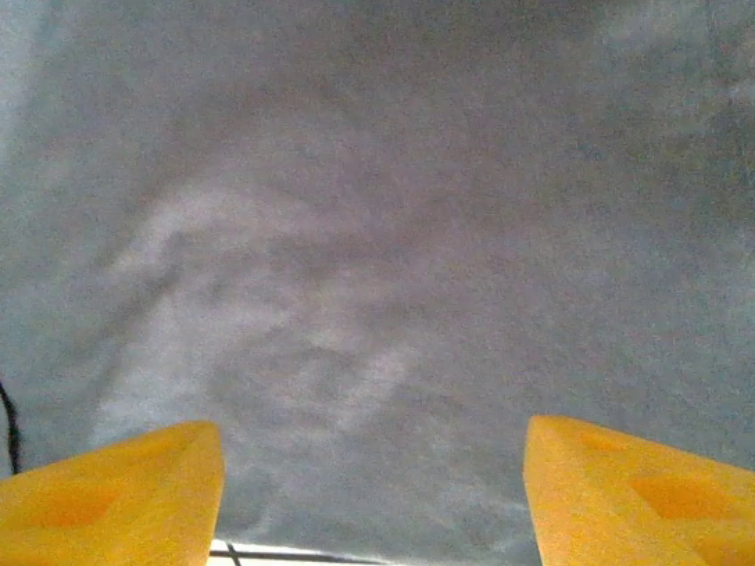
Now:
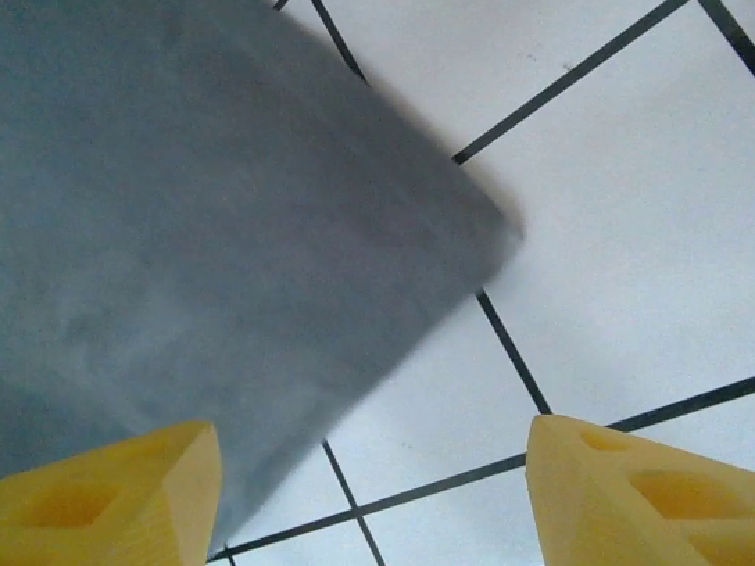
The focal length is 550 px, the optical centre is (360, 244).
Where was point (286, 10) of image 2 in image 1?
out of view
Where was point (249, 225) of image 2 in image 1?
[334, 184]
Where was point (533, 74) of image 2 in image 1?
out of view
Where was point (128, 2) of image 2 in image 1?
out of view
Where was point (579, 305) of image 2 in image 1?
out of view
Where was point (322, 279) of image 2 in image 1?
[452, 289]
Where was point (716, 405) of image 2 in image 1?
out of view
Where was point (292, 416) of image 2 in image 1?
[360, 441]
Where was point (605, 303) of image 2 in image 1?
out of view
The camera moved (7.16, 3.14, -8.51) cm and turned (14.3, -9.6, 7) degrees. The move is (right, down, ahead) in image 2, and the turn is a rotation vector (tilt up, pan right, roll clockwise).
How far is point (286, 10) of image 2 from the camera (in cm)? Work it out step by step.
In image 1: out of view, so can't triangulate
Estimated depth ≈ 22.6 cm
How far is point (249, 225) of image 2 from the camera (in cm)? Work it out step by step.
In image 1: (334, 184)
Lens distortion: small
Corrected for the turn = (334, 184) rotated by (-14.3, 9.6, -7) degrees = (428, 320)
Parallax in x = 428 - 249 = 179 px
Pixels from centre = 428 - 360 = 68 px
Depth = (focal length · move right - pixels from centre · move ahead) / parallax = (550 · 7.16 - 68 · (-8.51)) / 179 = (3938 - (-578.68)) / 179 = 4516.68 / 179 = 25.2 cm
